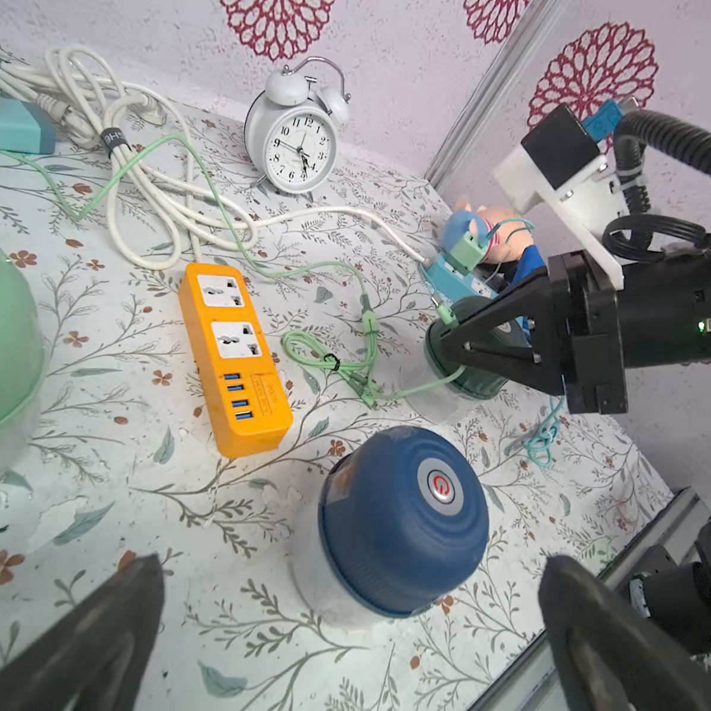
As for the clock @ x=296, y=114 and the orange power strip, the farther away is the clock.
The estimated width of the orange power strip is 5.2 centimeters.
Between the orange power strip @ x=249, y=408 and the clock @ x=296, y=114, the distance is 33.6 centimeters.
In the real world, the longest dimension of the orange power strip is about 15.5 centimeters.
